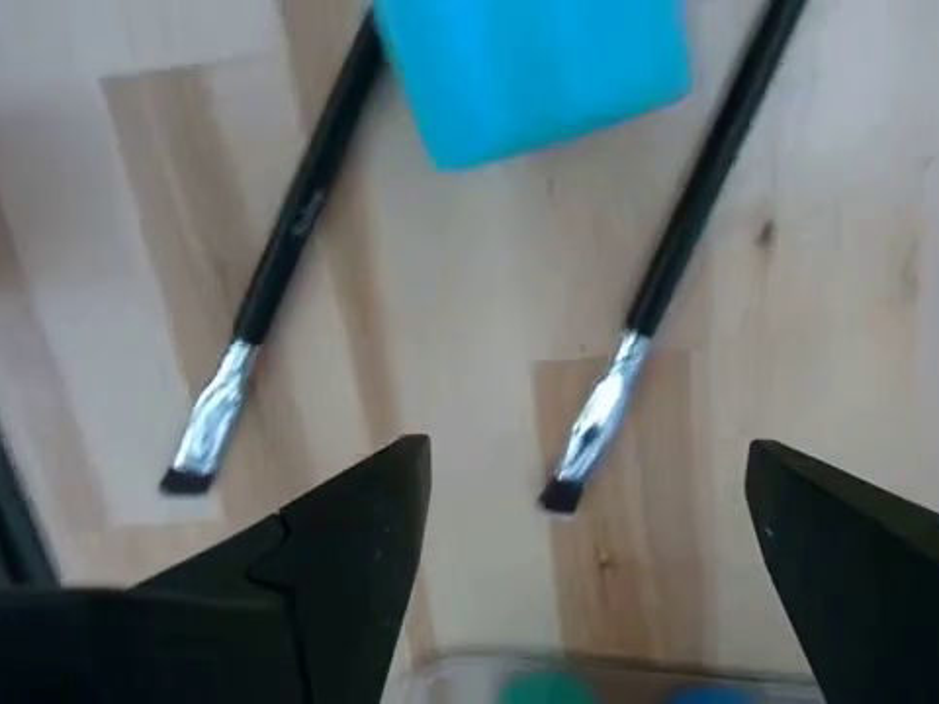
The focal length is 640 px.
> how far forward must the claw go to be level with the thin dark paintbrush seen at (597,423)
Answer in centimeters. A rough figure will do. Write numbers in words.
four centimetres
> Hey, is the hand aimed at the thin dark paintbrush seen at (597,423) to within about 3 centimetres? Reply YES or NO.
YES
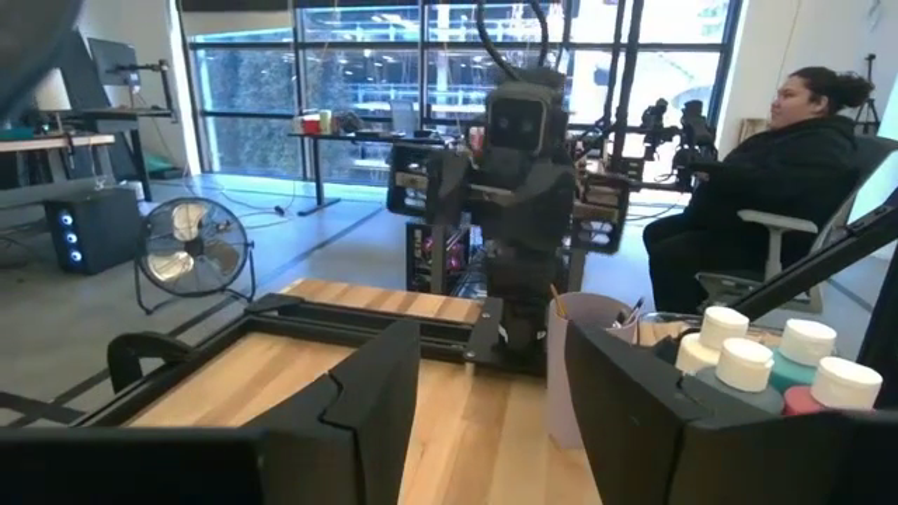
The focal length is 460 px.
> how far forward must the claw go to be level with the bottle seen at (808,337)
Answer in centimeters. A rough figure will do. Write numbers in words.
sixteen centimetres
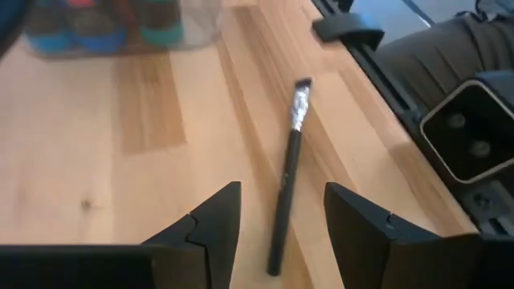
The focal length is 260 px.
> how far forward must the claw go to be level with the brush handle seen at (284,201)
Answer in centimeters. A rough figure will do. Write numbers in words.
three centimetres
